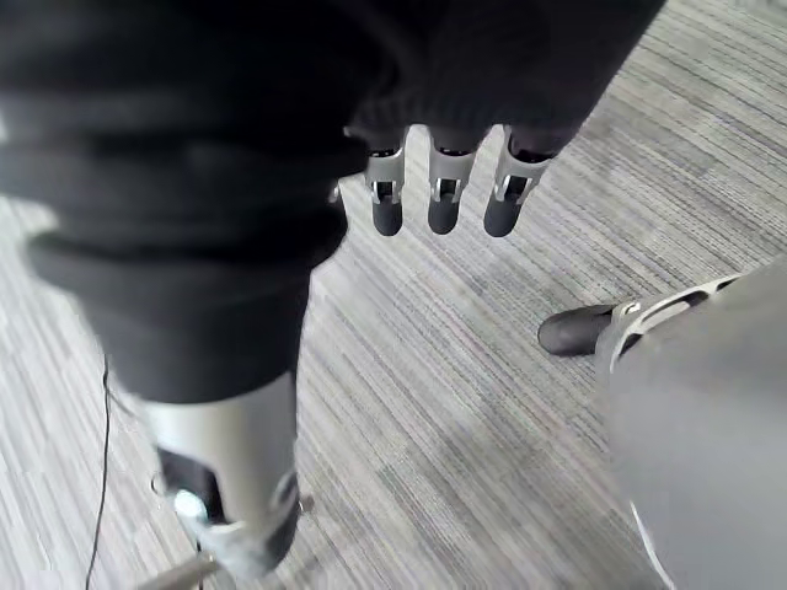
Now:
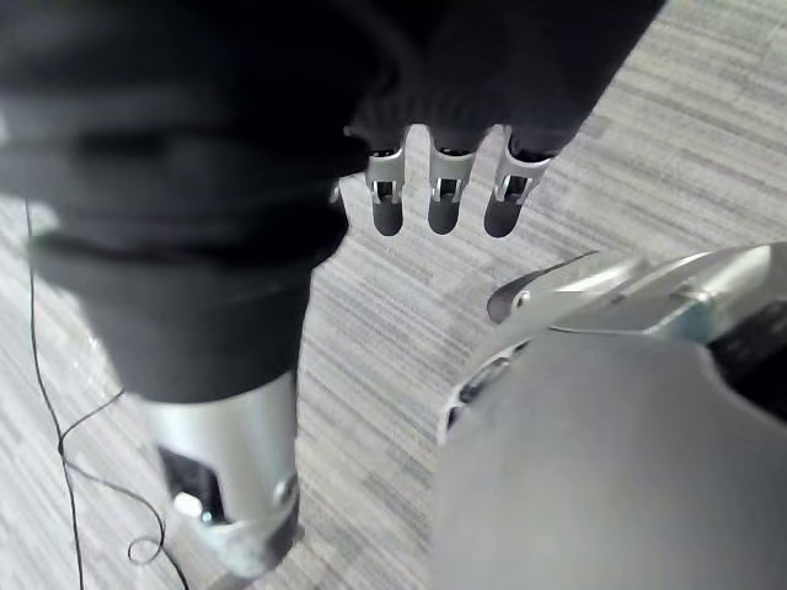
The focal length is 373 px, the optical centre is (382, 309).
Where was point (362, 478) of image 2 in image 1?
[377, 468]
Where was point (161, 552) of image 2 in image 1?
hidden
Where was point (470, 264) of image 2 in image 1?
[532, 283]
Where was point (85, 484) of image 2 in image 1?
[121, 409]
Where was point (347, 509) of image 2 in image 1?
[357, 493]
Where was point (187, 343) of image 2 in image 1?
on the gripper
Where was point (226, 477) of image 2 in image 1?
on the gripper
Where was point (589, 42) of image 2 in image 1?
on the gripper
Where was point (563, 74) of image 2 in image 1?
on the gripper
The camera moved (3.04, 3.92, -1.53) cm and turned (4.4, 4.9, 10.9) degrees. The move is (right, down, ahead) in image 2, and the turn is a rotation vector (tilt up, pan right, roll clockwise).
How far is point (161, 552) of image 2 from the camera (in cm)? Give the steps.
Same point in image 1: hidden, so can't triangulate
Depth by eye: about 84.3 cm
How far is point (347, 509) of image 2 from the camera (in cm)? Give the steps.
Same point in image 1: (357, 493)
Lens distortion: small
With the camera's turn undone = (357, 493) rotated by (-4.4, -4.9, -10.9) degrees = (363, 536)
Shift in y = 536 - 509 = 27 px
Pixels from centre = 536 - 309 = 227 px
Depth = (focal length * move down - pixels from centre * move ahead) / shift = (373 * 3.92 - 227 * (-1.53)) / 27 = (1462.16 - (-347.31)) / 27 = 1809.47 / 27 = 67.0 cm
